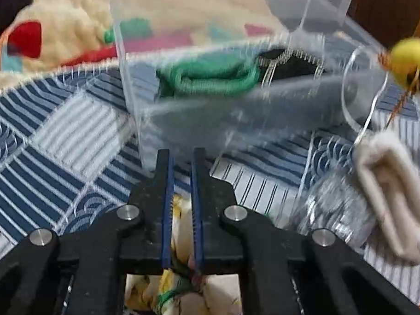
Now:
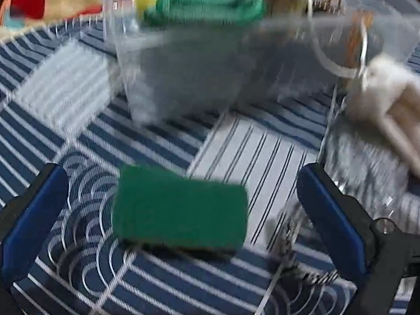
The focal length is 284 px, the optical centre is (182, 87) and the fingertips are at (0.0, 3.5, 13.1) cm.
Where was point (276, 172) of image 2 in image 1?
[262, 207]
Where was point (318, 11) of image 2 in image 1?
[301, 75]
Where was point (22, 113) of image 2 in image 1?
[40, 157]
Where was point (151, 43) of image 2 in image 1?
[165, 109]
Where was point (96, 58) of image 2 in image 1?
[105, 108]
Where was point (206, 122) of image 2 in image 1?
[204, 167]
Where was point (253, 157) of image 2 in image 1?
[244, 195]
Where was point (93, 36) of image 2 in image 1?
[99, 87]
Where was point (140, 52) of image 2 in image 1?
[155, 116]
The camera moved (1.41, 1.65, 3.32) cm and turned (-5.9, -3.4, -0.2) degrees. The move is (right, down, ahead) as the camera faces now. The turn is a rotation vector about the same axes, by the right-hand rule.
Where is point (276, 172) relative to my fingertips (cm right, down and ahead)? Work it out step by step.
In image 1: (262, 207)
Lens distortion: too large to triangulate
Estimated depth ≈ 16.2 cm
Right of the camera ≈ 5.7 cm
Down from the camera ≈ 5.2 cm
From the fingertips = (right, down, depth) - fingertips = (5.7, 5.2, 16.2) - (0.0, 3.5, 13.1) = (5.7, 1.7, 3.1) cm
Is that point where the fingertips would close? no
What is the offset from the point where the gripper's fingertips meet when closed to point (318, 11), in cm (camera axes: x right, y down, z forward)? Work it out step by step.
In image 1: (301, 75)
Lens distortion: too large to triangulate
Estimated depth ≈ 15.3 cm
Right of the camera ≈ 8.2 cm
Down from the camera ≈ -4.6 cm
From the fingertips = (right, down, depth) - fingertips = (8.2, -4.6, 15.3) - (0.0, 3.5, 13.1) = (8.2, -8.1, 2.2) cm
Is that point where the fingertips would close? no
